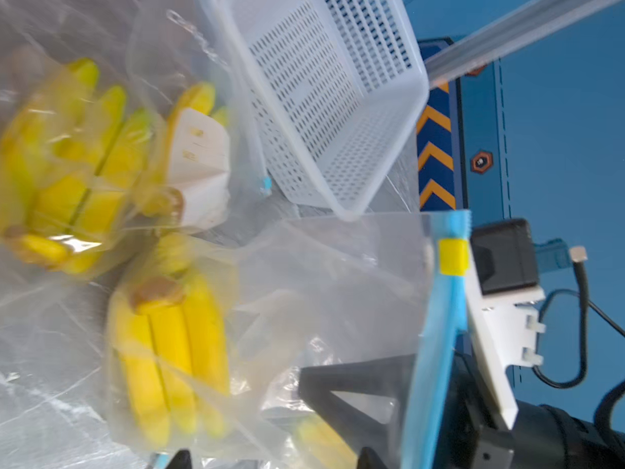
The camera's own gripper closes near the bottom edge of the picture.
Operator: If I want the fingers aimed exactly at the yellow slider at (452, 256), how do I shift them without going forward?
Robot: 7.0 centimeters to the right, 3.2 centimeters up.
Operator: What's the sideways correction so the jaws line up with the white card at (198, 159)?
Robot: 5.9 centimeters to the left.
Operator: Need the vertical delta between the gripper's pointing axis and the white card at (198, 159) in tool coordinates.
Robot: 4.5 centimeters up.
